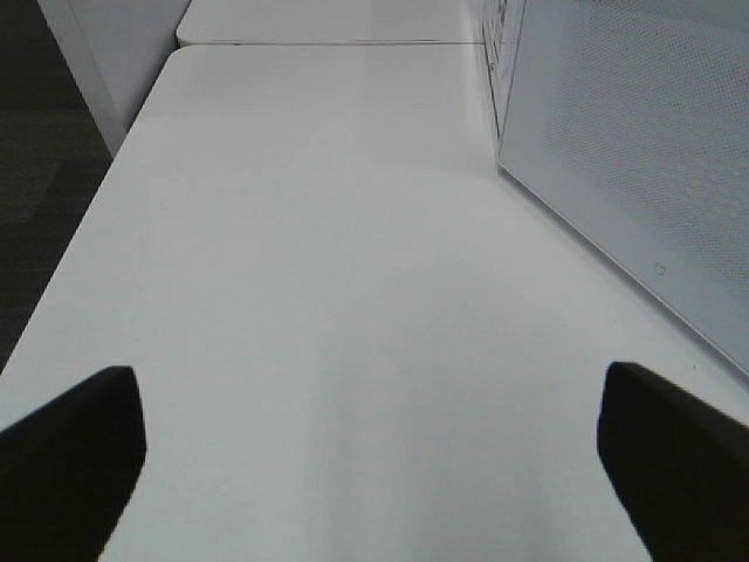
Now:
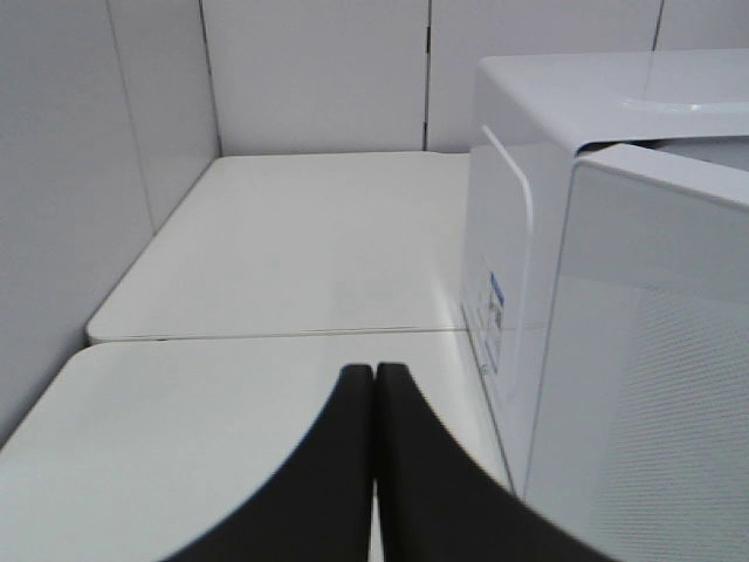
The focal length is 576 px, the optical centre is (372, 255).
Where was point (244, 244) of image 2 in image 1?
out of view
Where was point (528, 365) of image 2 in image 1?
[514, 41]
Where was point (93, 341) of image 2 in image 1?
[182, 43]
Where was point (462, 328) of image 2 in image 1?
[480, 41]
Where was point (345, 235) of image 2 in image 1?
out of view
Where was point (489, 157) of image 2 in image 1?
out of view
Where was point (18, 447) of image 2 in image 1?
[148, 112]
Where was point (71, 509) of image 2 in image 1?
[197, 147]
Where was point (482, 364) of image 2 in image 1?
[491, 63]
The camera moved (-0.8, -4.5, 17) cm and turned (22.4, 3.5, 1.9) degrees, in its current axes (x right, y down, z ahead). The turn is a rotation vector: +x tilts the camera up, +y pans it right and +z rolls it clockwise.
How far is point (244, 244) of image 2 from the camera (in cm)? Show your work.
Same point in image 1: out of view, so can't triangulate
Depth ≈ 74.9 cm
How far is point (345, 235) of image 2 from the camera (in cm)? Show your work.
Same point in image 1: out of view, so can't triangulate
Depth ≈ 75.9 cm
